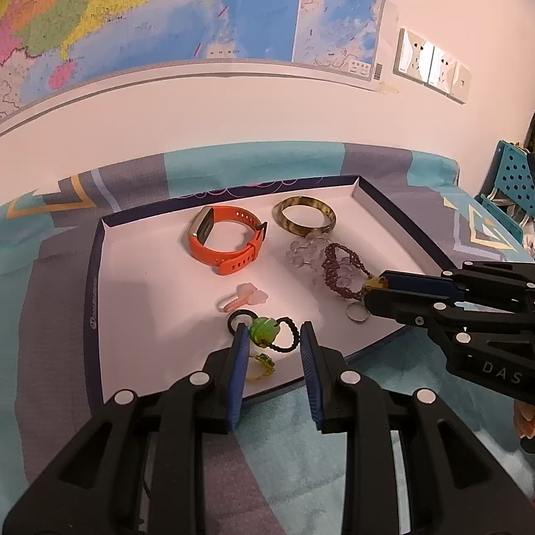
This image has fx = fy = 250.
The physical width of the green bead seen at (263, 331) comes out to 0.5 inches.
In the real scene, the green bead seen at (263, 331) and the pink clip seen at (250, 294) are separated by 2.6 inches, point to point.
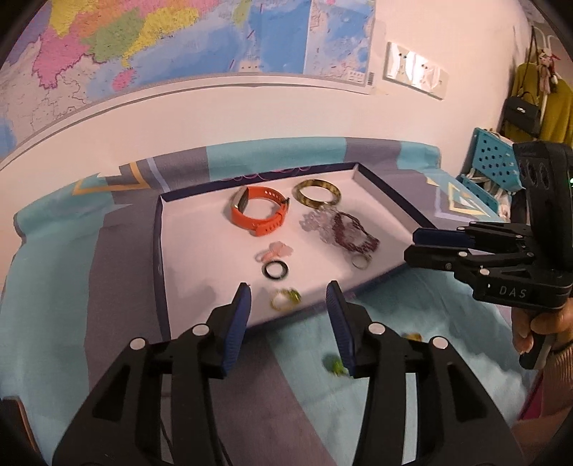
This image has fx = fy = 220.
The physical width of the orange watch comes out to 2.4 inches.
